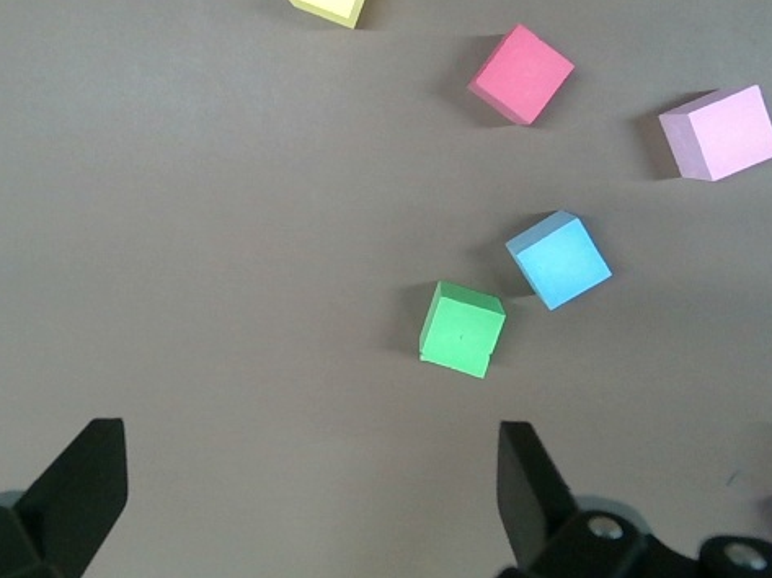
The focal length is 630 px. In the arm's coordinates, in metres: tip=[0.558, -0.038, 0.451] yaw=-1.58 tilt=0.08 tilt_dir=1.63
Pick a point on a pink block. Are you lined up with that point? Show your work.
Pink block: at (521, 74)
Spot straight below the gripper: (379, 238)
Offset right in the image: about 0.123 m
Offset up in the image: about 0.146 m
Image right, in the arm's axes = (cos(yaw), sin(yaw)) = (cos(-1.58), sin(-1.58)) = (-0.009, -1.000)
Image up, in the arm's axes = (-sin(yaw), cos(yaw)) = (1.000, -0.009)
Move = offset right * image right + offset up * image up = 0.123 * (-0.009, -1.000) + 0.146 * (1.000, -0.009) = (0.145, -0.124) m
Goal = tip + move = (0.558, -0.038) + (0.145, -0.124) = (0.703, -0.162) m
Length of the move = sqrt(0.145^2 + (-0.124)^2) = 0.191 m
Lined up (within 0.02 m)? 0.191 >= 0.02, so no
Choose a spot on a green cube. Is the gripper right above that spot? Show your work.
Green cube: at (464, 322)
Spot straight below the gripper: (379, 238)
Offset right in the image: about 0.076 m
Offset up in the image: about -0.067 m
Image right, in the arm's axes = (cos(yaw), sin(yaw)) = (cos(-1.58), sin(-1.58)) = (-0.009, -1.000)
Image up, in the arm's axes = (-sin(yaw), cos(yaw)) = (1.000, -0.009)
Move = offset right * image right + offset up * image up = 0.076 * (-0.009, -1.000) + (-0.067) * (1.000, -0.009) = (-0.068, -0.075) m
Goal = tip + move = (0.558, -0.038) + (-0.068, -0.075) = (0.490, -0.113) m
Length of the move = sqrt((-0.068)^2 + (-0.075)^2) = 0.101 m
Lined up (within 0.02 m)? 0.101 >= 0.02, so no
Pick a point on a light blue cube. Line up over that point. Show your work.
Light blue cube: at (559, 257)
Spot straight below the gripper: (379, 238)
Offset right in the image: about 0.157 m
Offset up in the image: about -0.010 m
Image right, in the arm's axes = (cos(yaw), sin(yaw)) = (cos(-1.58), sin(-1.58)) = (-0.009, -1.000)
Image up, in the arm's axes = (-sin(yaw), cos(yaw)) = (1.000, -0.009)
Move = offset right * image right + offset up * image up = 0.157 * (-0.009, -1.000) + (-0.010) * (1.000, -0.009) = (-0.011, -0.157) m
Goal = tip + move = (0.558, -0.038) + (-0.011, -0.157) = (0.547, -0.195) m
Length of the move = sqrt((-0.011)^2 + (-0.157)^2) = 0.157 m
Lined up already (within 0.02 m)? 0.157 >= 0.02, so no
